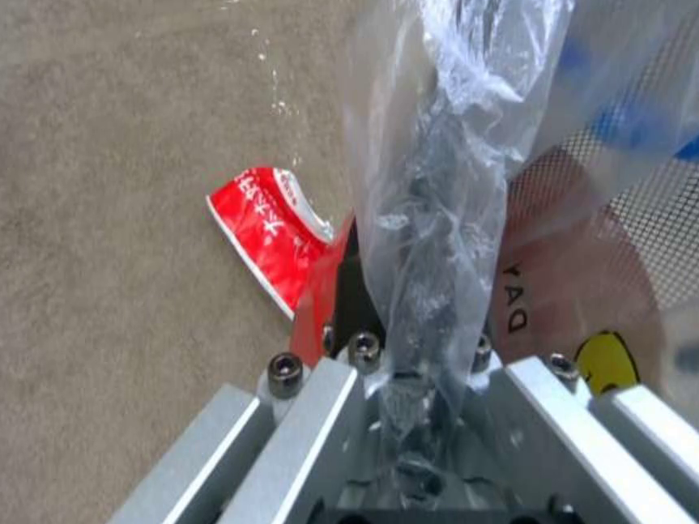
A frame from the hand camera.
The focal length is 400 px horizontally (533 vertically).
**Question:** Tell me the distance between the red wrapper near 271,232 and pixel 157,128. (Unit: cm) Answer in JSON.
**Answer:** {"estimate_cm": 18.5}

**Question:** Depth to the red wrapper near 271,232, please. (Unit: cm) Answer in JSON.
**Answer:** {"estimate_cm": 49.0}

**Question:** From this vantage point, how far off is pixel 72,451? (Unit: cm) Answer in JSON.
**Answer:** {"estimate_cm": 40.7}

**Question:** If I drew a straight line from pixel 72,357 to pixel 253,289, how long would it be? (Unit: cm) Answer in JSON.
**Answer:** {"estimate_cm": 19.6}

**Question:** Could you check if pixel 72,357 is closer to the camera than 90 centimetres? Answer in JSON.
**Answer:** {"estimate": true}

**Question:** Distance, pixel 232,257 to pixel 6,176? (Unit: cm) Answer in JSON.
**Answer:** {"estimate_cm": 26.0}

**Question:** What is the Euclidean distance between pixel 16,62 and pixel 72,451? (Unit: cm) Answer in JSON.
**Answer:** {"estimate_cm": 36.1}

